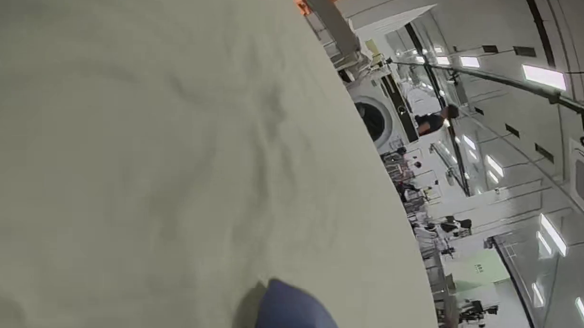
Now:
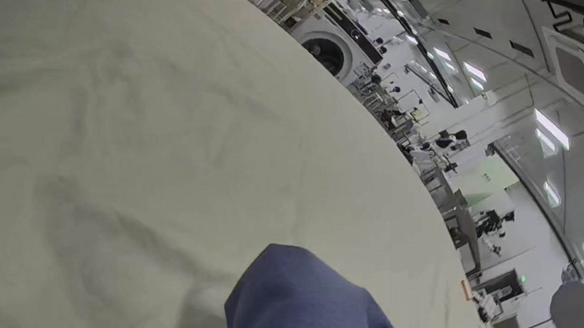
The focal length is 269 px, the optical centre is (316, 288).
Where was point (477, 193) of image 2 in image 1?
[467, 281]
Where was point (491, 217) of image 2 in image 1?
[475, 307]
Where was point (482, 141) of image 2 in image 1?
[484, 233]
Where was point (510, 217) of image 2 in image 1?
[493, 310]
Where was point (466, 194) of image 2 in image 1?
[457, 280]
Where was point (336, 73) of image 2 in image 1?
[375, 140]
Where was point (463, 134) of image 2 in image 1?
[468, 223]
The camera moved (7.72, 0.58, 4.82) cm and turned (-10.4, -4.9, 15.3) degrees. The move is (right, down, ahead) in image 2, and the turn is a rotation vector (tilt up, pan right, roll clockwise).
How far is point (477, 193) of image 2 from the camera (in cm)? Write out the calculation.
In image 1: (467, 281)
Lens distortion: too large to triangulate
Depth by eye ≈ 474.1 cm
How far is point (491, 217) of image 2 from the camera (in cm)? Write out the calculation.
In image 1: (475, 307)
Lens distortion: too large to triangulate
Depth by eye ≈ 392.3 cm
